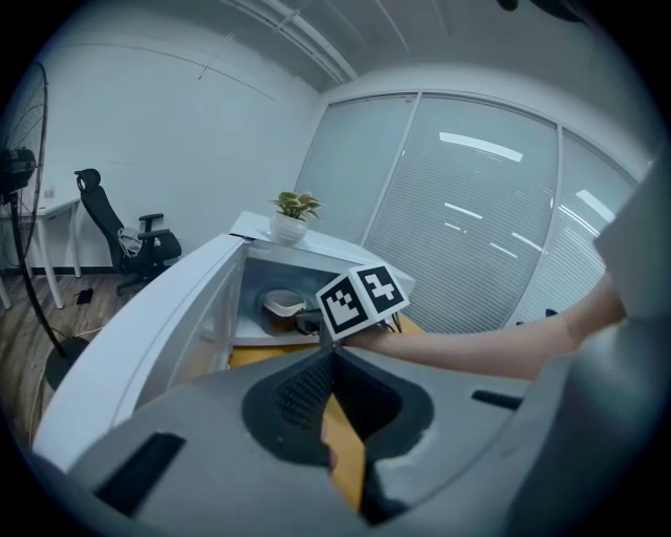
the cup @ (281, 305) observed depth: 32.9 centimetres
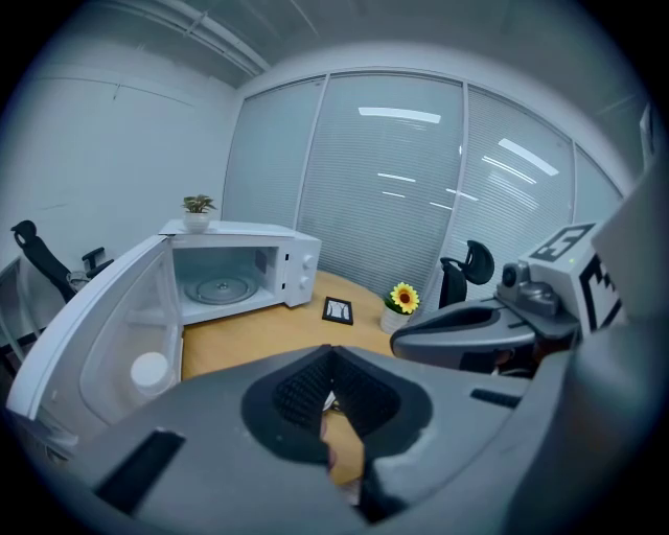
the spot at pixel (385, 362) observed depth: 7.9 centimetres
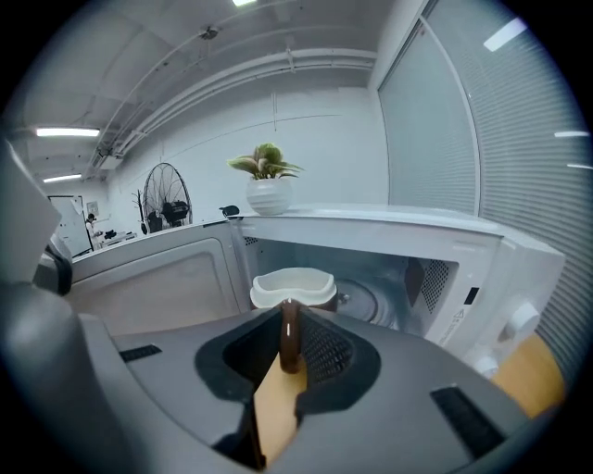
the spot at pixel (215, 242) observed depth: 18.9 centimetres
